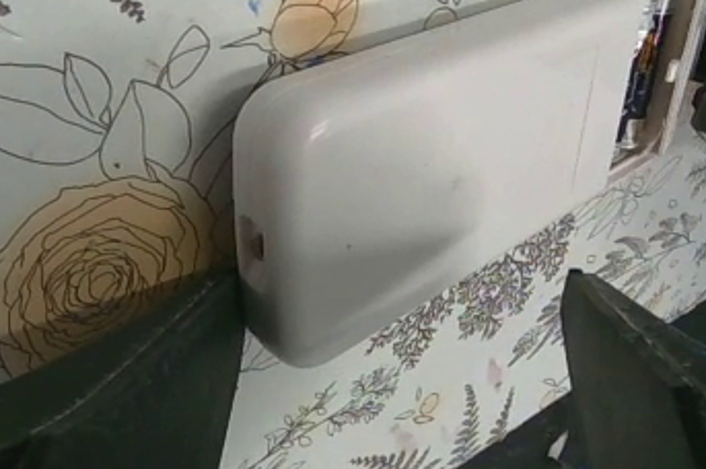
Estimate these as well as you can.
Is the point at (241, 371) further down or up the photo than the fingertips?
Down.

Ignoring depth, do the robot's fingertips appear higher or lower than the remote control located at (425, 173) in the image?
Lower.

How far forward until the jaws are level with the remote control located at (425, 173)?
13 millimetres.

